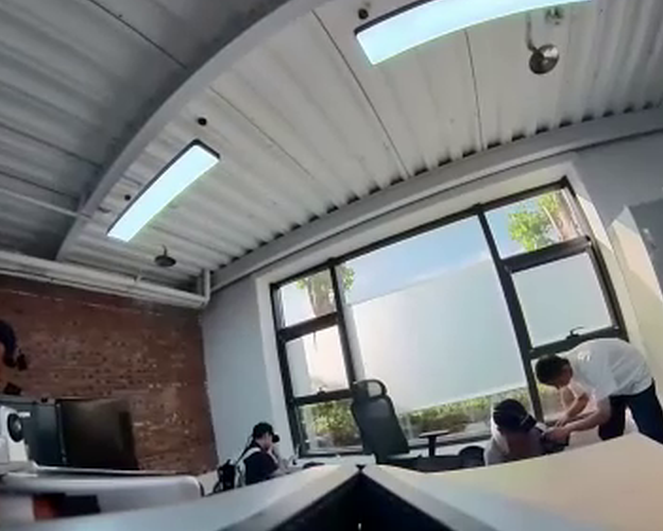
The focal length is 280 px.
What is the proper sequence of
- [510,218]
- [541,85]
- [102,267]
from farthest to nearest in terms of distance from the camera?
[102,267], [510,218], [541,85]

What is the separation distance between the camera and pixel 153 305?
10.625 feet

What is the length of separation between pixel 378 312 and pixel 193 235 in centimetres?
207.8

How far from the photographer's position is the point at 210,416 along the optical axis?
319.6 centimetres

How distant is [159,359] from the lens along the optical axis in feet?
9.835

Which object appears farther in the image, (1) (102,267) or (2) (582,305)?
(1) (102,267)

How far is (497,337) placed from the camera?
2208mm

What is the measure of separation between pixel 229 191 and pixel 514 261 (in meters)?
2.583

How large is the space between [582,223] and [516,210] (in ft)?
2.075

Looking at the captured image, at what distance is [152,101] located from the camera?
152.6cm

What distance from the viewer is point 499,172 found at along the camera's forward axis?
232.0cm

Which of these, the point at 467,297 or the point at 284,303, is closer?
the point at 467,297

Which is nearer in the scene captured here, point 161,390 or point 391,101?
point 391,101

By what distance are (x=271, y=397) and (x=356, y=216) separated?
2.104 m

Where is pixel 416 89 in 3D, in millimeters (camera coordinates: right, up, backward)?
(536, 1212, -1800)

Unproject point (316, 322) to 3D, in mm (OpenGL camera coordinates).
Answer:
(-176, -630, -3158)

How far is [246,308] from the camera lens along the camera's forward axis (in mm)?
3363

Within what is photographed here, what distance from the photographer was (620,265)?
61.78 inches

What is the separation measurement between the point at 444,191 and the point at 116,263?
3.558 m

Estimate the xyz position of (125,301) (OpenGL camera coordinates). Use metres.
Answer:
(-2.367, -0.312, -2.942)

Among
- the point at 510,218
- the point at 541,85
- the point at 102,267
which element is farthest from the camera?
the point at 102,267

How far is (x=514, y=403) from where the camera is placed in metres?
1.220

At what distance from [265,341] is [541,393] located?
2.875 m
